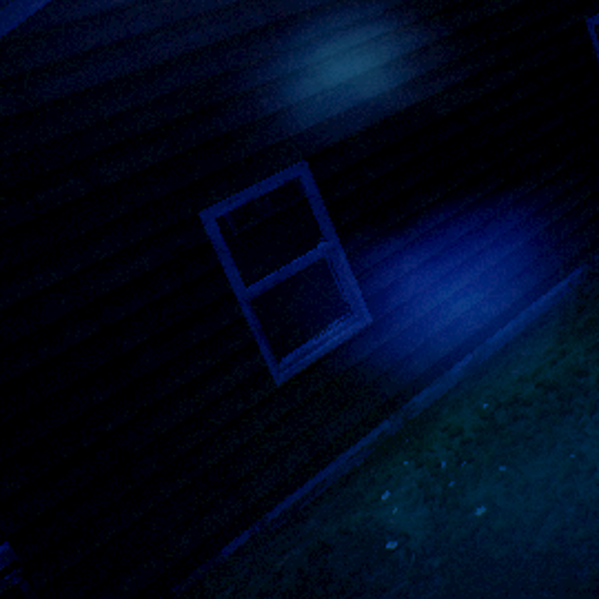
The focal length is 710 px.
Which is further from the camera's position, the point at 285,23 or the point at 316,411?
the point at 316,411

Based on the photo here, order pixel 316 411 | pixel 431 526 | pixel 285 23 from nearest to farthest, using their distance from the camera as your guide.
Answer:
pixel 431 526
pixel 285 23
pixel 316 411

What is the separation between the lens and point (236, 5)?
219 inches

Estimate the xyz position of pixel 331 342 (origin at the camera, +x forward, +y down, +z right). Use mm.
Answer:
(6369, 343, 304)

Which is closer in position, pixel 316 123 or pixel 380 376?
pixel 316 123

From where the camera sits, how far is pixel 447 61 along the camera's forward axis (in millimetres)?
6564

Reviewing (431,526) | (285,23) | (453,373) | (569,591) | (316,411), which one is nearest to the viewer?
(569,591)

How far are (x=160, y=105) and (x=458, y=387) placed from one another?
381cm

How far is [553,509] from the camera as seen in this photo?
439 cm

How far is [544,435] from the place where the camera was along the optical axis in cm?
508

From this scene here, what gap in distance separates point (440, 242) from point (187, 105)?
9.04 ft

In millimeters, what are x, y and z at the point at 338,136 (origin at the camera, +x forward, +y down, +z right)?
(6139, -1446, 346)

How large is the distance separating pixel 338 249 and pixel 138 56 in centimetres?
230

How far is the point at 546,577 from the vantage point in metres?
3.96

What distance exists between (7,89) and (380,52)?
3.10m

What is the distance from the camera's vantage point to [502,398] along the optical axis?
6.15 m

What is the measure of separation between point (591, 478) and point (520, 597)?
891mm

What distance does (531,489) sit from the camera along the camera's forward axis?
4.67m

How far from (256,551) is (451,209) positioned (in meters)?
3.38

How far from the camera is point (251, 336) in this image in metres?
6.03

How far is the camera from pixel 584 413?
5.08 meters

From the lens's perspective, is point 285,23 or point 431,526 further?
point 285,23

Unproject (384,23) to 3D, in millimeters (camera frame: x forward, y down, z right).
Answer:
(6197, -2550, 780)
